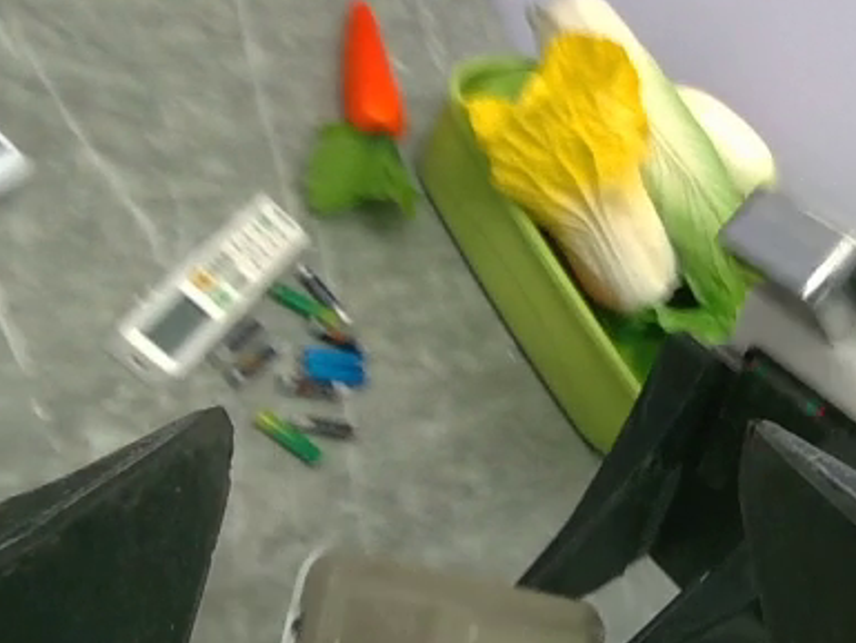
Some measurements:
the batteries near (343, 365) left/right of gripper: Left.
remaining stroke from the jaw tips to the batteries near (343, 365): 23.3 centimetres.
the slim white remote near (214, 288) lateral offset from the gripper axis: Left: 16.1 centimetres.
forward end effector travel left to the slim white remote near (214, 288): 23.3 centimetres.
